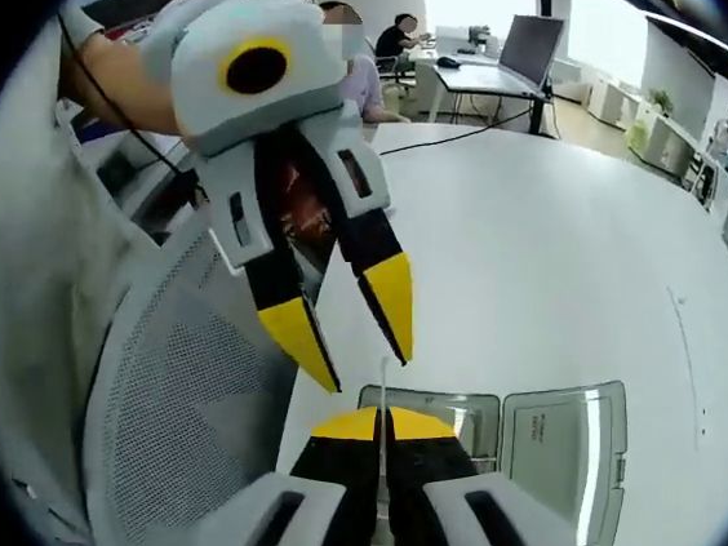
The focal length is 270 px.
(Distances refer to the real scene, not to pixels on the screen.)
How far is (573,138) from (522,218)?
2.817 m

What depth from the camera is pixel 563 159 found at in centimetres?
46.9

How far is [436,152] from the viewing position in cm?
50.1

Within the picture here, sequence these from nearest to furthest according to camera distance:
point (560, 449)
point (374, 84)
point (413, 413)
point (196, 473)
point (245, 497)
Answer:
point (245, 497) < point (413, 413) < point (560, 449) < point (196, 473) < point (374, 84)

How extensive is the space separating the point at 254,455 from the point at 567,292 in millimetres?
418

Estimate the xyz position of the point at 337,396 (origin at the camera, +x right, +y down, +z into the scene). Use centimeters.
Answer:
(-2.7, 12.2, 25.0)

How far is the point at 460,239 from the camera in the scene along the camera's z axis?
1.156ft

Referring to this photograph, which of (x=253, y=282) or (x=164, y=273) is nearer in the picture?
(x=253, y=282)

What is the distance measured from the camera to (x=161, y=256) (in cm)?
19.9

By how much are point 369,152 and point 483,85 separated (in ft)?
2.162

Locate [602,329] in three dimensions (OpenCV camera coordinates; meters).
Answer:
(0.296, 0.066, 0.237)

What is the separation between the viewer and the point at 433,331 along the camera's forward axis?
0.279 metres

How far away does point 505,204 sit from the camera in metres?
0.386

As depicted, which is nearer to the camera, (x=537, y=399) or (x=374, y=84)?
(x=537, y=399)

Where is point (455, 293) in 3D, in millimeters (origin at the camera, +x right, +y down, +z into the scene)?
(105, 23, 303)

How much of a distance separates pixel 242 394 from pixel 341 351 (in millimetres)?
116

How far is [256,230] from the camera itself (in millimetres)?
109

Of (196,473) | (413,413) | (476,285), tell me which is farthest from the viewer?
(476,285)

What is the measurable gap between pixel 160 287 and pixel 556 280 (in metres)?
0.445

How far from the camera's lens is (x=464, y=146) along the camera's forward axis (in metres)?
0.512

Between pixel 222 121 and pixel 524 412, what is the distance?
0.276 meters

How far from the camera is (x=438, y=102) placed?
163.1 cm
